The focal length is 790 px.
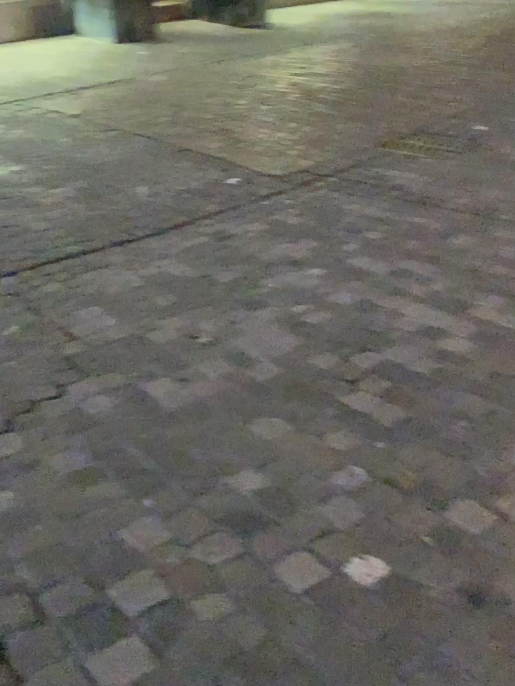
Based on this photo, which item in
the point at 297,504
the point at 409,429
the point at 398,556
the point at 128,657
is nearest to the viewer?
the point at 128,657

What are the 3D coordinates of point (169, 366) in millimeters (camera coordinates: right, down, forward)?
(-279, 74, 2531)

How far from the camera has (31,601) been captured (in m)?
1.65

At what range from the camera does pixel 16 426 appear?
223 centimetres

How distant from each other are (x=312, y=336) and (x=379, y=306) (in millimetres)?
340

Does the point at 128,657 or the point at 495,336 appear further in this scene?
the point at 495,336

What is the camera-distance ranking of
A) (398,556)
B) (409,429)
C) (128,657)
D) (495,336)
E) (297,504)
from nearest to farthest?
(128,657) → (398,556) → (297,504) → (409,429) → (495,336)

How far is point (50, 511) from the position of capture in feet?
6.25

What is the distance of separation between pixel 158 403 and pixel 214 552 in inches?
26.3

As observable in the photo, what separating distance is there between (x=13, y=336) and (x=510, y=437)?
1.65m

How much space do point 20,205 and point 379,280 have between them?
1886mm

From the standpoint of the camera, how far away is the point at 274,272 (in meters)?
3.17

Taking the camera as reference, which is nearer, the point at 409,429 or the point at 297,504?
the point at 297,504

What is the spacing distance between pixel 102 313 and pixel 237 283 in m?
0.54

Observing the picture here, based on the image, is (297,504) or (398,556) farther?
(297,504)

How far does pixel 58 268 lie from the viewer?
3.24m

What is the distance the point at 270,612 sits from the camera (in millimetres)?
1605

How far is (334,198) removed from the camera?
4015 millimetres

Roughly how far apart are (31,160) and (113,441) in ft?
9.38

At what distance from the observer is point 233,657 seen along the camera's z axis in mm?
1508

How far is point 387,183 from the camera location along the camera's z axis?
4.22 m

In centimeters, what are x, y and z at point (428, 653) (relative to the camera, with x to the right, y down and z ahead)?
(32, 59, 151)

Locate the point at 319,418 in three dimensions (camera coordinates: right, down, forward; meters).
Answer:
(0.18, 0.21, 2.24)
